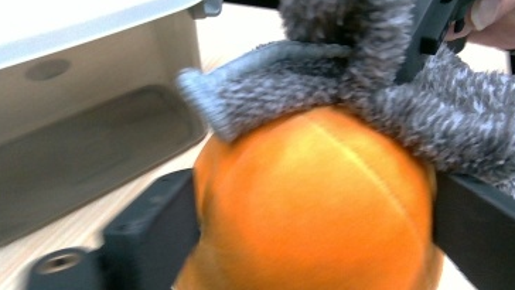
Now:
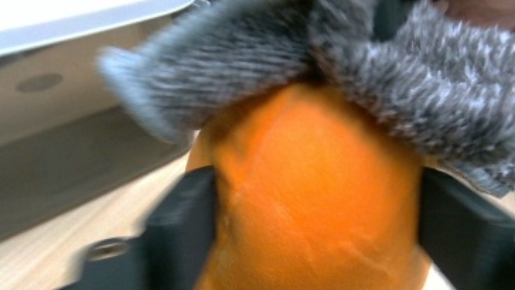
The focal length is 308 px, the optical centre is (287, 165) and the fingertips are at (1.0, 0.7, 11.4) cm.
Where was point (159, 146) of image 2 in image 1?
[176, 134]
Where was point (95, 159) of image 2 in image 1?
[114, 148]
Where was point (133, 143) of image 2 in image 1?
[151, 132]
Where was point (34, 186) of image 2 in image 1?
[58, 176]
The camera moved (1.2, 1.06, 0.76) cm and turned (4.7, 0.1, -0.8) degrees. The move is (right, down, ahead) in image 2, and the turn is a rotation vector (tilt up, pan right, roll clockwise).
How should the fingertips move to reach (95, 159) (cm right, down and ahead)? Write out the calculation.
In image 1: (114, 148)
Lens distortion: small
Without the rotation = (114, 148) rotated by (-4.7, -0.1, 0.8) degrees = (114, 171)
Disparity in x = 114 − 95 = 19 px
Pixels from centre = 114 − 287 = -173 px
Depth = (focal length × move right − pixels from centre × move ahead) ÷ disparity = (308 × 1.2 − (-173) × 0.76) ÷ 19 = (369.6 − (-131.48)) ÷ 19 = 501.08 ÷ 19 = 26.4 cm
Right of the camera ≈ -16.6 cm
Down from the camera ≈ -0.6 cm
From the fingertips = (right, down, depth) − fingertips = (-16.6, -0.6, 26.4) − (1.0, 0.7, 11.4) = (-17.6, -1.3, 15.0) cm
Would the fingertips close on that exact spot? no
